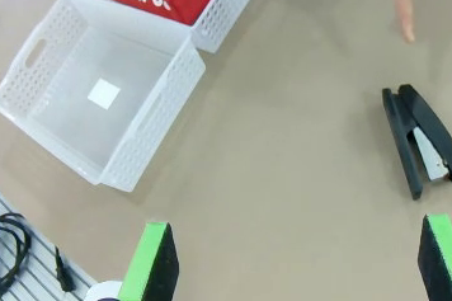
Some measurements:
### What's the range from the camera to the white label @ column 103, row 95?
about 0.634 m

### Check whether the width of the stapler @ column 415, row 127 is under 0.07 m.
yes

